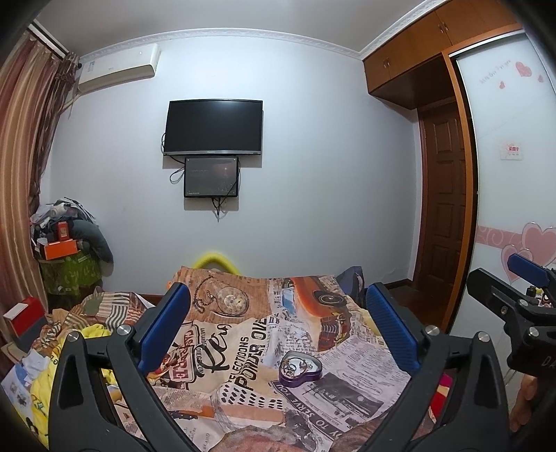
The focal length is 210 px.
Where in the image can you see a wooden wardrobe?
(438, 38)

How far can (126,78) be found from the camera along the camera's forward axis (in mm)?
1153

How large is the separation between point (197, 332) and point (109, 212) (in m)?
1.390

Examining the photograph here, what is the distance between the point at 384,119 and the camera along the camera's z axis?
178.3cm

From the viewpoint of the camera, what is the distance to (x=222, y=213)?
154.7 centimetres

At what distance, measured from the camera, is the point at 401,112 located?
6.009 feet

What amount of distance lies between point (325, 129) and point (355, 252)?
112.1cm

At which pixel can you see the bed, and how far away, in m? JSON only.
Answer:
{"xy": [351, 393], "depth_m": 0.324}

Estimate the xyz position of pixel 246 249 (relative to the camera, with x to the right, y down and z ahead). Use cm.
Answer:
(-24.9, 19.4, 162.1)

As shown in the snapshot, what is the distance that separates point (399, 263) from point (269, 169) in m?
1.679

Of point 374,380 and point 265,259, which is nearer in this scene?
point 374,380

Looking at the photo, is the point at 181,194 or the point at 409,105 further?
the point at 409,105

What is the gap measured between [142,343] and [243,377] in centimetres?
39.3

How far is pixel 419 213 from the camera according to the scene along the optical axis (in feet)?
6.391

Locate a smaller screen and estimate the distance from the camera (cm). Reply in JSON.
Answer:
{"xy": [211, 177], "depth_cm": 142.4}

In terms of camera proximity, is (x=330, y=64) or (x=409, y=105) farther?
(x=409, y=105)

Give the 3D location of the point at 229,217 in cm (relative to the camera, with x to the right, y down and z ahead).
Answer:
(-36.6, -5.0, 156.4)

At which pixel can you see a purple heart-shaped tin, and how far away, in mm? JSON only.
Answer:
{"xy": [301, 369], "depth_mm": 404}

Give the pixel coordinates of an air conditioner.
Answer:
[118,68]

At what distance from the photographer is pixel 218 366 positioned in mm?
404

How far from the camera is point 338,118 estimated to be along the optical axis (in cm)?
166.8

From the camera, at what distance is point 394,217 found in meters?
1.939

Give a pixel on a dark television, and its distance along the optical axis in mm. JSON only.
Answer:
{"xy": [213, 127], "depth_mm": 1374}
